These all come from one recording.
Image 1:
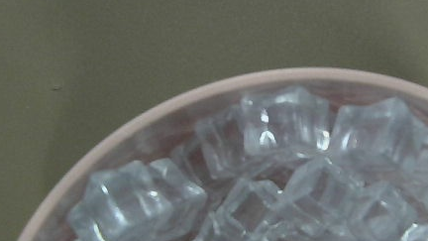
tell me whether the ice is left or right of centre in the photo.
Right.
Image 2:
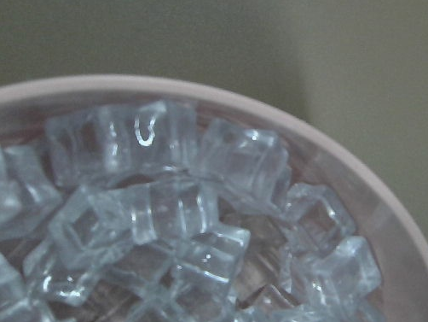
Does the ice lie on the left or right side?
Left.
